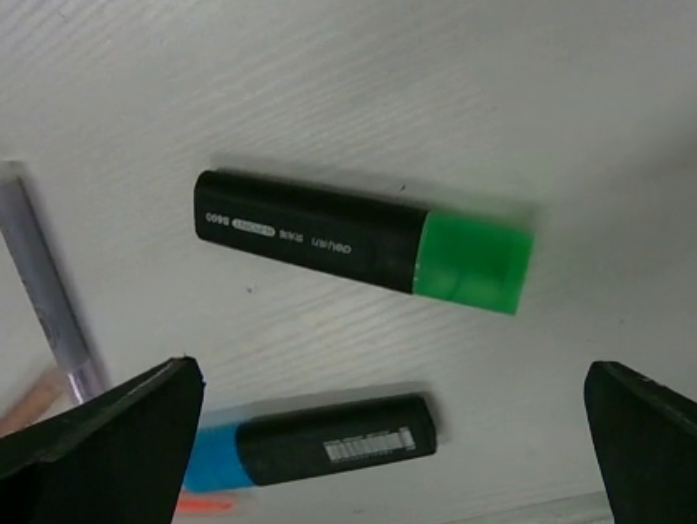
> In this image, which is closer: pixel (532, 320) or pixel (65, 425)?
Options: pixel (65, 425) | pixel (532, 320)
pixel (65, 425)
> What's the z-distance of pixel (331, 125) from the camera?
Options: 0.19 m | 0.13 m
0.19 m
> Estimate how far from the lens pixel (591, 4) is.
Options: 0.04 m | 0.08 m | 0.16 m
0.16 m
